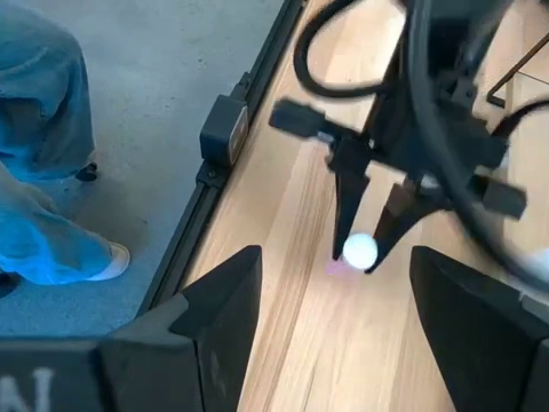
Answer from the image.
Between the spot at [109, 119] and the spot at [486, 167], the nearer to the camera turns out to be the spot at [486, 167].
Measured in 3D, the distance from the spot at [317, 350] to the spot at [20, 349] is 294 mm.
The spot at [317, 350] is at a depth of 306 mm.
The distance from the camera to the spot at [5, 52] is 589 mm.
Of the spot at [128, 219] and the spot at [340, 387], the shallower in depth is the spot at [340, 387].
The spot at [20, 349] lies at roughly 37 mm from the camera.
